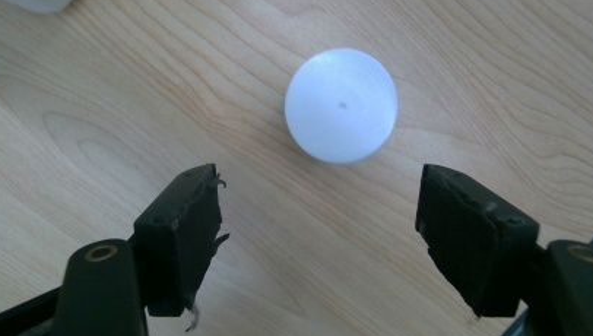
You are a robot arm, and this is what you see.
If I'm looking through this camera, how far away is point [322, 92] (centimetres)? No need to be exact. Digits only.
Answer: 11
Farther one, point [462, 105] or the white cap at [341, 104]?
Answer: point [462, 105]
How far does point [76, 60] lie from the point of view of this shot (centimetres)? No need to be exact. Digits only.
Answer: 16
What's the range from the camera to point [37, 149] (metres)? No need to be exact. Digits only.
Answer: 0.16
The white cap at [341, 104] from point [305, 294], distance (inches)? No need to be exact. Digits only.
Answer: 4
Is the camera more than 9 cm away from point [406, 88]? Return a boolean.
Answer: True
